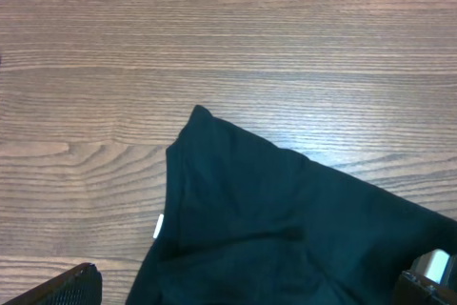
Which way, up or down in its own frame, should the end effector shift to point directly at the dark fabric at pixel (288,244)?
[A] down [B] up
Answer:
A
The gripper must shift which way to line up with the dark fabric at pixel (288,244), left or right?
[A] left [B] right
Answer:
B
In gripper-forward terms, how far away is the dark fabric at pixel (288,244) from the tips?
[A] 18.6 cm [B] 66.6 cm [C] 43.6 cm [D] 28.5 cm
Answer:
A
